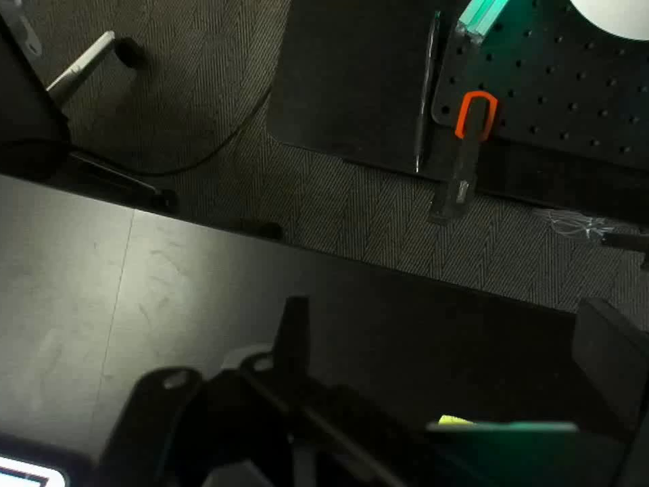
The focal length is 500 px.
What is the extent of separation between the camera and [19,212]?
627 millimetres

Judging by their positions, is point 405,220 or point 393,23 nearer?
point 393,23

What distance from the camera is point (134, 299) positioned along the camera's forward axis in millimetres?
611

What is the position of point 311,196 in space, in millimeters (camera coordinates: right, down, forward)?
(-36, -133, 1411)

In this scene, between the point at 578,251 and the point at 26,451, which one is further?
the point at 578,251

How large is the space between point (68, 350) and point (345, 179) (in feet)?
2.975

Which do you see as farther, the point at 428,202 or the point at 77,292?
the point at 428,202

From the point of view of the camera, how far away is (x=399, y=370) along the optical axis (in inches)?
22.20

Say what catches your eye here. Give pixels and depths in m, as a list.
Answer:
- side table [565, 102]: 0.411 m

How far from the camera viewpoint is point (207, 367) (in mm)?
601

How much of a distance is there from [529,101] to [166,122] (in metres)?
1.246

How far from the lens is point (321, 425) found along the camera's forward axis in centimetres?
8.8

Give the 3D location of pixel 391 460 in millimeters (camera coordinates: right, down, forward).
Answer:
(11, 34, 78)

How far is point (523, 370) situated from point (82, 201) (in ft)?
1.810

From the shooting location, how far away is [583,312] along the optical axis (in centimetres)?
14.9

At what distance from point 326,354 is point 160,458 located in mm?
501

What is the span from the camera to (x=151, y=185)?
133.9 centimetres

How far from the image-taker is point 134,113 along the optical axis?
147.8 cm
